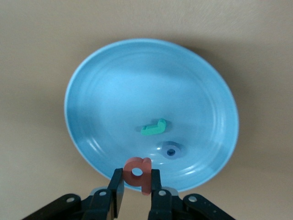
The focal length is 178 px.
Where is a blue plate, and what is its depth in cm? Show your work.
Pixel: (137, 82)
Edge pixels: (65, 97), (238, 128)
Span in pixels = √((238 - 65)² + (128 - 97)²) = 176 px
Real span ≈ 19.0 cm
Distance from the camera = focal length × real span / span in pixels = 178 × 19.0 / 176 = 19.2 cm
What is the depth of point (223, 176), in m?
0.24
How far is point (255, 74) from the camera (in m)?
0.18
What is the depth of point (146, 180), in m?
0.15
